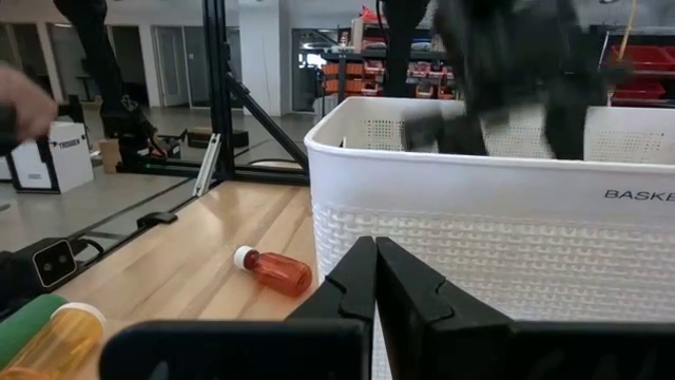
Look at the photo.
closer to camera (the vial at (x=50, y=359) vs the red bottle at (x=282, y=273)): The vial.
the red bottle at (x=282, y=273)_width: 3.8 cm.
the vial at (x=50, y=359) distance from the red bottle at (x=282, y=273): 21.2 cm.
